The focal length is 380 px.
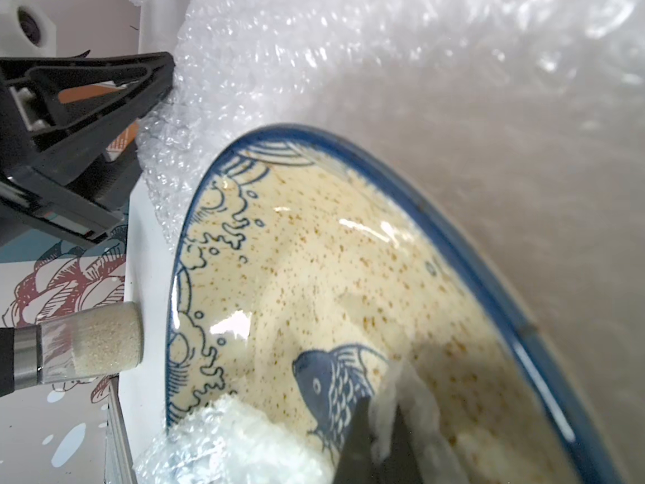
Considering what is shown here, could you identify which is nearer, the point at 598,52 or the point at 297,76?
the point at 598,52

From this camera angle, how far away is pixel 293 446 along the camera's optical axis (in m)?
0.142

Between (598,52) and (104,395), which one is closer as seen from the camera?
(598,52)

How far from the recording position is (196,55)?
20.5cm

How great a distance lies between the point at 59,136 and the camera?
191 mm

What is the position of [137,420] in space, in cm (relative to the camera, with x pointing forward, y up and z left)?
(46.4, -17.8, 19.7)

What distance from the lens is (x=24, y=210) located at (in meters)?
0.198

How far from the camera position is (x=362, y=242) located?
106 millimetres

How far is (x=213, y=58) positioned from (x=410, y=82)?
0.133 metres

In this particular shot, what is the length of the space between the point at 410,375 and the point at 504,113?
0.063 metres

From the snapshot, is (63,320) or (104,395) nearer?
(63,320)

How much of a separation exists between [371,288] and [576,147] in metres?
0.062

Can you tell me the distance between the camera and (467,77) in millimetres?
81

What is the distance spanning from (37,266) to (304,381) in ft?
1.600

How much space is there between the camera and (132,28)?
1.433ft

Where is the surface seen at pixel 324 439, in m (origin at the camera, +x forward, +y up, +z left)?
(0.130, -0.059, -0.002)

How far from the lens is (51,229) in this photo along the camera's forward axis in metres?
0.214

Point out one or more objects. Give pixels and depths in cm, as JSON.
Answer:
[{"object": "fish plate", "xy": [307, 276], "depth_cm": 13.3}]
